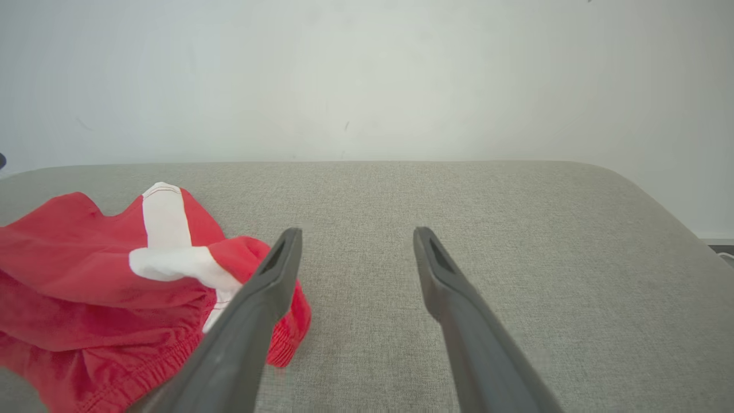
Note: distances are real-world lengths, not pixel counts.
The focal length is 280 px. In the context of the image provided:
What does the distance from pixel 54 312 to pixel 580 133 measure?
2.395ft

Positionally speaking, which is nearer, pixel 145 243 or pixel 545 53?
pixel 145 243

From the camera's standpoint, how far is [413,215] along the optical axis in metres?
0.300

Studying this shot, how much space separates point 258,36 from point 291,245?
0.487m

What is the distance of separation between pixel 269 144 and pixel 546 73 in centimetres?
52.0

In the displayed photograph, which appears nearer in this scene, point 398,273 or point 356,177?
point 398,273

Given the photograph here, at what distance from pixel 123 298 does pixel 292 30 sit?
445 mm

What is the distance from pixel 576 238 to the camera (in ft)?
0.903

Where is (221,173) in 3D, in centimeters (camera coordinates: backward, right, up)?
(-39.4, -20.2, 4.4)

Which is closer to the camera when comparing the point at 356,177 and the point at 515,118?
the point at 356,177

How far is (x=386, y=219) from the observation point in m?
0.294

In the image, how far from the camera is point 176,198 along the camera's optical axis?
304mm

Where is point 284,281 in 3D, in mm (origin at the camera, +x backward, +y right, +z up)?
(-86, -25, -23)

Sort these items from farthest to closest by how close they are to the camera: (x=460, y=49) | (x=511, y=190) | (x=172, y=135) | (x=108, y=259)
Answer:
(x=172, y=135), (x=460, y=49), (x=511, y=190), (x=108, y=259)

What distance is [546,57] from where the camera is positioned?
447mm

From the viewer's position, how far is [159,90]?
1.698ft

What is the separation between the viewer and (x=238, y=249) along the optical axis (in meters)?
0.161

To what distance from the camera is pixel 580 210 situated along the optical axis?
31.3 cm

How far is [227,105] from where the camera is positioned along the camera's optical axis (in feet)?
1.730

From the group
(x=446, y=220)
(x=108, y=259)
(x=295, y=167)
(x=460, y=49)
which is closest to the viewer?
(x=108, y=259)

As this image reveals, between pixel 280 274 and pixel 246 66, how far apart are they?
511 mm

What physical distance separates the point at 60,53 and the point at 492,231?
0.784 metres

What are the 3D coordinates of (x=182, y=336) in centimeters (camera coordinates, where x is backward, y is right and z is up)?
(-19.0, -12.6, -9.1)
